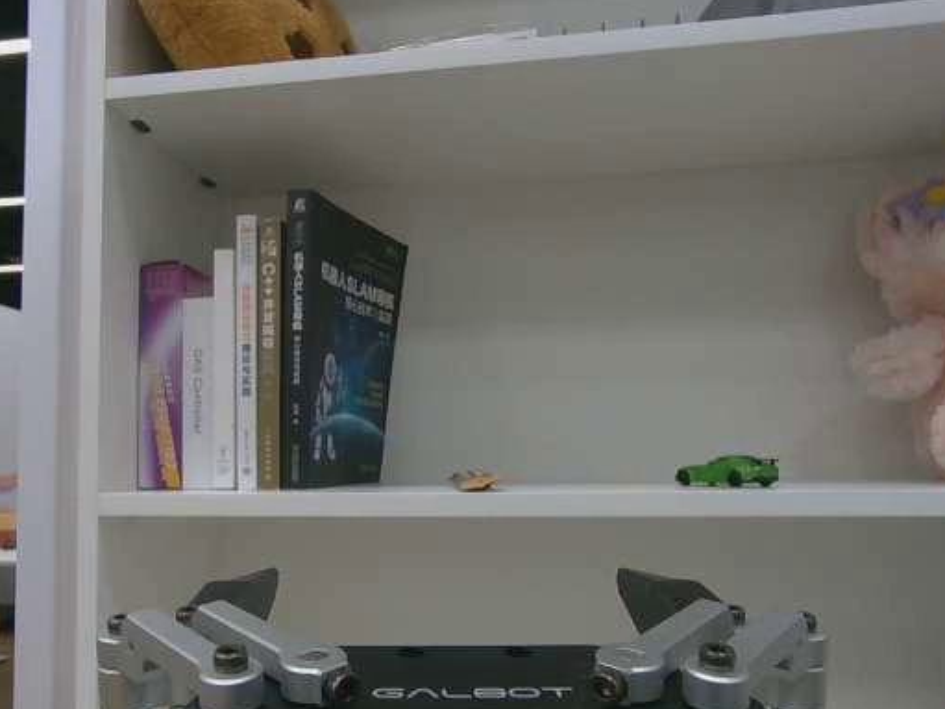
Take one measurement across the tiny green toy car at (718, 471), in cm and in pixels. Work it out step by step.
Physical size ≈ 7.6 cm
Edges: (677, 471), (779, 471)
Size in pixels = 779 - 677 = 102 px
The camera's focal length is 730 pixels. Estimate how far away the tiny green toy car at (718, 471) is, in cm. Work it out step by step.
Depth = focal length · physical size / size in pixels = 730 · 7.6 / 102 = 54.4 cm
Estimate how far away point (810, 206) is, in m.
0.73
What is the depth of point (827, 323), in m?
0.72
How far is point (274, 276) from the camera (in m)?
0.63
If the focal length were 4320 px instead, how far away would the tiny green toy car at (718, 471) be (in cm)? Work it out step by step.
Depth = focal length · physical size / size in pixels = 4320 · 7.6 / 102 = 321.9 cm
